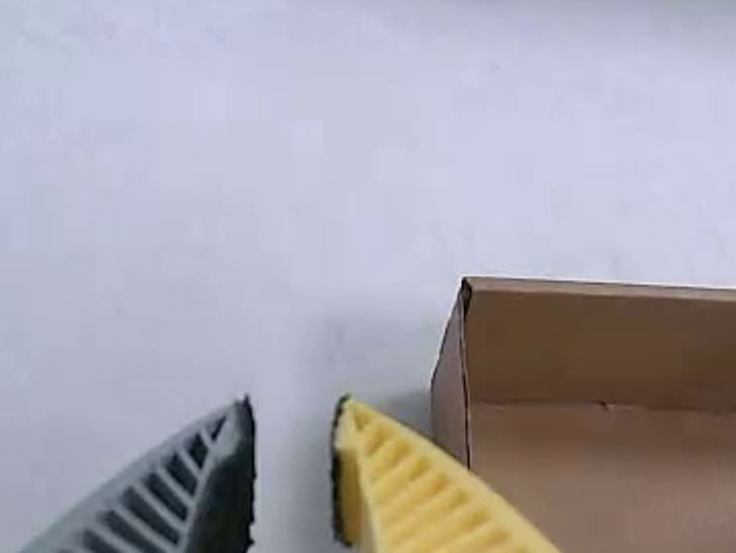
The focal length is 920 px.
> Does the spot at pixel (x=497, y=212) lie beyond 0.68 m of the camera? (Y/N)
N
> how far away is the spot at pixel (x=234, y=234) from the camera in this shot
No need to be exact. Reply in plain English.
From the viewpoint of this photo, the spot at pixel (x=234, y=234) is 0.26 m away.
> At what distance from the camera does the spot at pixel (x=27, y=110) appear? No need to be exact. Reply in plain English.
The spot at pixel (x=27, y=110) appears at a camera distance of 0.27 m.
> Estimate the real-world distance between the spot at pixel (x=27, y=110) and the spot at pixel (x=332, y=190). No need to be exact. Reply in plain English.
The direct distance between the spot at pixel (x=27, y=110) and the spot at pixel (x=332, y=190) works out to 0.10 m.
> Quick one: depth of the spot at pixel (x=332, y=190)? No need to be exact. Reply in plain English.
The distance from the camera to the spot at pixel (x=332, y=190) is 0.28 m.
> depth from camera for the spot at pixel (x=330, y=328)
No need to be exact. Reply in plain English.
The estimated depth of the spot at pixel (x=330, y=328) from the camera is 0.26 m.
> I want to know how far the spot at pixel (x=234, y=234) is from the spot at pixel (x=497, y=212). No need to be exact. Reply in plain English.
A string stretched from the spot at pixel (x=234, y=234) to the spot at pixel (x=497, y=212) would measure 0.08 m.
